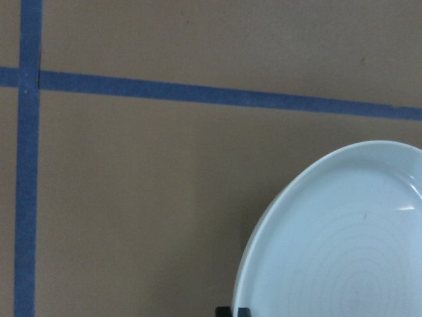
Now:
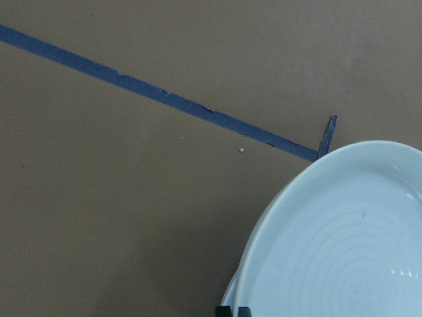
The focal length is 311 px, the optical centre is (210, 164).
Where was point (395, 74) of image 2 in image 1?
out of view
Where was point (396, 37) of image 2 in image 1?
out of view
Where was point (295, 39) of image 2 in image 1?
out of view
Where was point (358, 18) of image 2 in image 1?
out of view
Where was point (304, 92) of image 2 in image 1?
out of view
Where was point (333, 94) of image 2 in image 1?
out of view
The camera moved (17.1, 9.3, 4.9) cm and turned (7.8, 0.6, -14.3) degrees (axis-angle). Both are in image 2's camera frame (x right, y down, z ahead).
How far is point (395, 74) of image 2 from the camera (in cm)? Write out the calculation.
Same point in image 1: out of view, so can't triangulate
Depth by eye ≈ 28.9 cm
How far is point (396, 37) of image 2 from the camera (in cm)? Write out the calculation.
Same point in image 1: out of view, so can't triangulate
Depth by eye ≈ 29.3 cm
